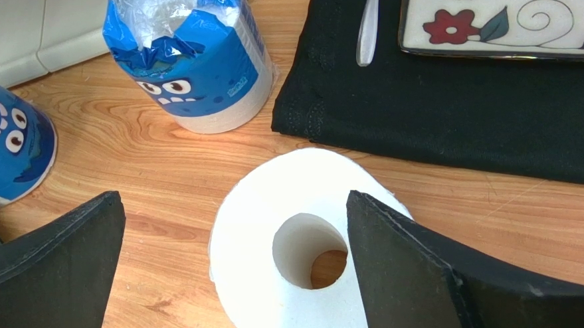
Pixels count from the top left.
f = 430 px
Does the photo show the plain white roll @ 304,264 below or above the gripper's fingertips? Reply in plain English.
The plain white roll @ 304,264 appears below the gripper's fingertips in the photo.

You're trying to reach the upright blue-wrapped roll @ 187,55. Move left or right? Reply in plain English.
To grasp the upright blue-wrapped roll @ 187,55, the jaws have to slide left.

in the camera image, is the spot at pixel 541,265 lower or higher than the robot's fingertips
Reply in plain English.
The spot at pixel 541,265 is lower in the camera image.

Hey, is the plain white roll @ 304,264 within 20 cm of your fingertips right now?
yes

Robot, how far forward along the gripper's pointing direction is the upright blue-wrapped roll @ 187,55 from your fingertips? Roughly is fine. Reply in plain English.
The forward offset of the upright blue-wrapped roll @ 187,55 from the gripper's fingertips along the gripper's pointing direction is 15 cm.

